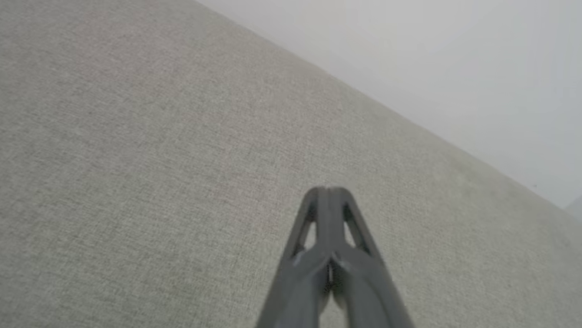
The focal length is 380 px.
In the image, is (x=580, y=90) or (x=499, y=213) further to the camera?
(x=580, y=90)

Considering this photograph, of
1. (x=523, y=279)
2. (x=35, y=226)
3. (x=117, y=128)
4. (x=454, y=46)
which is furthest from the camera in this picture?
(x=454, y=46)

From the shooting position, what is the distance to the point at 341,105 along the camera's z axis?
1.336ft

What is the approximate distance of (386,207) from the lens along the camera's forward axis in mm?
304

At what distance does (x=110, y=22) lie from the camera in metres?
0.328

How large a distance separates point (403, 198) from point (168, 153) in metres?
0.193

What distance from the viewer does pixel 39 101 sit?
0.236 metres

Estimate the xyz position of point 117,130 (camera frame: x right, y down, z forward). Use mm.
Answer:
(-106, -21, 244)

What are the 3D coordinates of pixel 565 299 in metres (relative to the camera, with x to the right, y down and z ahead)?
(0.258, 0.129, 0.335)

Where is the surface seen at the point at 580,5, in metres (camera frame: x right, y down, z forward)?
(0.462, -0.252, 0.536)

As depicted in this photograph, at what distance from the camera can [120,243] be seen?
20.0 cm

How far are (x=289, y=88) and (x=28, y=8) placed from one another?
8.73 inches

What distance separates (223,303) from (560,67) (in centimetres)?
68.9

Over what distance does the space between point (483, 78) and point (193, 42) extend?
1.688ft

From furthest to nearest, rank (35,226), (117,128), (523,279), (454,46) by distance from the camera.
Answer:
(454,46), (523,279), (117,128), (35,226)

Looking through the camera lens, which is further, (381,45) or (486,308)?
(381,45)

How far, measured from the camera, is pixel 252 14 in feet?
1.996

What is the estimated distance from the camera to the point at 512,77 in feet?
2.061

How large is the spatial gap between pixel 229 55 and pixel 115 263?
241 millimetres

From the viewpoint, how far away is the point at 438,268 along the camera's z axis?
28.2cm

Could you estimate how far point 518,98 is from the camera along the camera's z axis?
2.133ft

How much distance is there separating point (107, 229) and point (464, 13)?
0.590 metres

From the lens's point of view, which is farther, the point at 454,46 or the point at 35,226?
the point at 454,46
